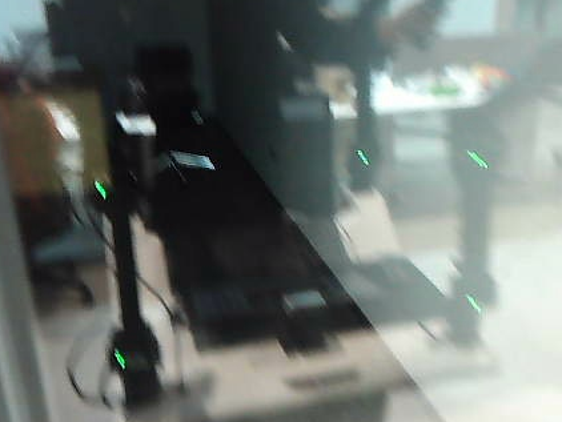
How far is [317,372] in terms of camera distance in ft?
3.62

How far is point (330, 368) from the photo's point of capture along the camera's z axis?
3.649 feet

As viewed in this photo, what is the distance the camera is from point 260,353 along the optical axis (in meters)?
1.16

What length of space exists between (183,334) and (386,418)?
17.87 inches

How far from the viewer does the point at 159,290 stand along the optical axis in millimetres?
1388

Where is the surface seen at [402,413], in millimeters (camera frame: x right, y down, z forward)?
(209, 348, 1027)

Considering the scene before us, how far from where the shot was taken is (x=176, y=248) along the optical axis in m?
1.47

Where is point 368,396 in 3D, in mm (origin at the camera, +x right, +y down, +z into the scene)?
(154, 328, 1058)

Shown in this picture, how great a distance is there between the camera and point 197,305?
128.5 cm

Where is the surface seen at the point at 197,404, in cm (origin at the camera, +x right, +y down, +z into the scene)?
(-14.2, 33.1, 103.4)

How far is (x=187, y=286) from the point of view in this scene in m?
1.37

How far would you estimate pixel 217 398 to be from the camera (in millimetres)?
1047

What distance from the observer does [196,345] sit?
1.20 metres
